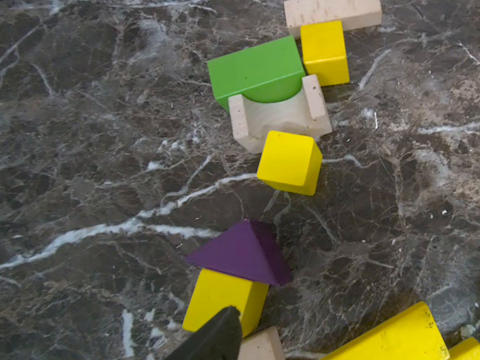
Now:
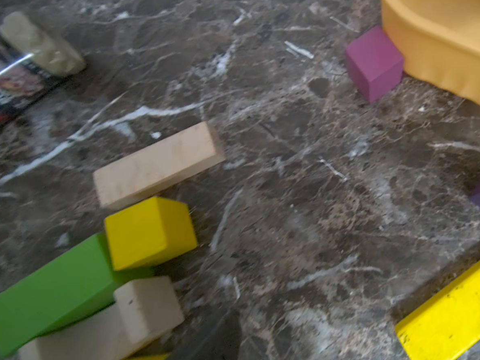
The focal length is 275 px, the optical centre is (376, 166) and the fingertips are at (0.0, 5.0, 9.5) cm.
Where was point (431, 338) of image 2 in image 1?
out of view
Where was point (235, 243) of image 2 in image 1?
[379, 88]
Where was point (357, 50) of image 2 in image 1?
out of view
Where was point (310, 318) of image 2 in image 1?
[433, 159]
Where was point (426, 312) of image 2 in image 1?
out of view
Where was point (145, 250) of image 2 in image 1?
[329, 55]
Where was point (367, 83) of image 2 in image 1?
out of view
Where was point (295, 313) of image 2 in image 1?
[421, 152]
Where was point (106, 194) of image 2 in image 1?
[291, 18]
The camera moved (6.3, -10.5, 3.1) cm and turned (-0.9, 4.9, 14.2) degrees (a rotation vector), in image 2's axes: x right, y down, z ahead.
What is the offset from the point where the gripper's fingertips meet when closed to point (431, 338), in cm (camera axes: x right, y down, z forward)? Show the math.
Same point in image 1: out of view, so can't triangulate
Estimated depth ≈ 15.7 cm
Right of the camera ≈ 3.1 cm
Down from the camera ≈ 9.2 cm
Offset = (right, down, depth) - fingertips = (3.1, 9.2, 15.7) - (0.0, 5.0, 9.5) = (3.1, 4.2, 6.2) cm
Is that point where the fingertips would close? no
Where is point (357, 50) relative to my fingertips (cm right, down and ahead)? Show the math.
Same point in image 1: out of view, so can't triangulate
Estimated depth ≈ 18.4 cm
Right of the camera ≈ -1.3 cm
Down from the camera ≈ -7.3 cm
Offset = (right, down, depth) - fingertips = (-1.3, -7.3, 18.4) - (0.0, 5.0, 9.5) = (-1.3, -12.3, 8.9) cm
Is that point where the fingertips would close? no
